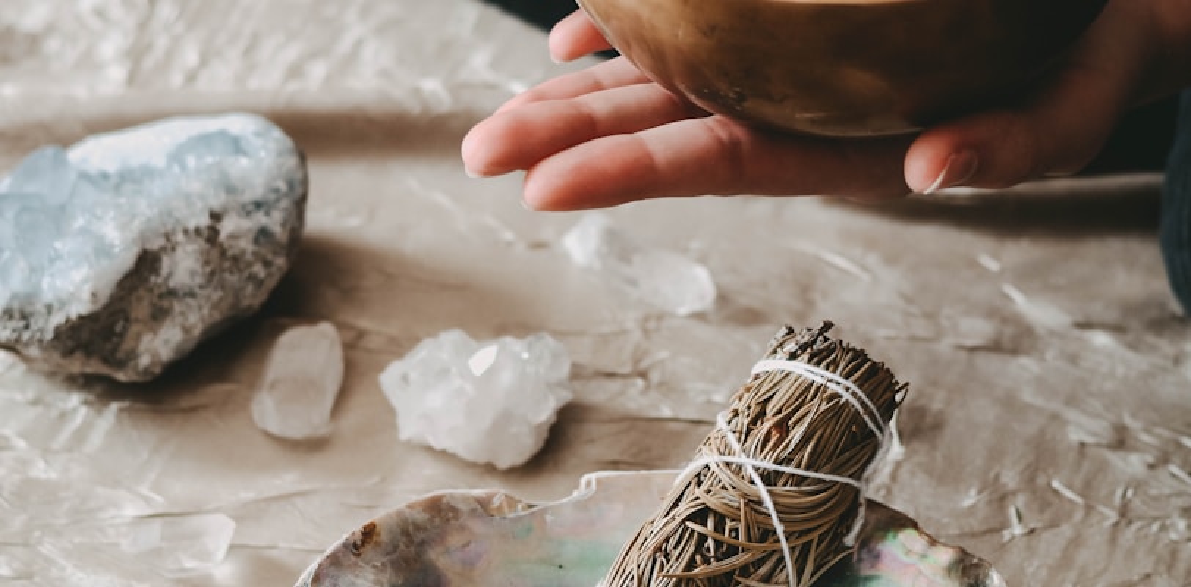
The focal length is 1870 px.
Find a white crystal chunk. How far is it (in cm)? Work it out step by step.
Pixel: (480, 395)
Edges: (386, 396), (572, 392)
Apparent size = √((572 − 386)² + (396 − 392)²) = 186 px
Real size ≈ 5.0 cm
Depth = focal length × real size ÷ apparent size = 1870 × 5.0 ÷ 186 = 50.3 cm
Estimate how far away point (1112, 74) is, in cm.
45.9
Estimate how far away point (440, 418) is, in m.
0.496
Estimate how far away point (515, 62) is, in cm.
65.0
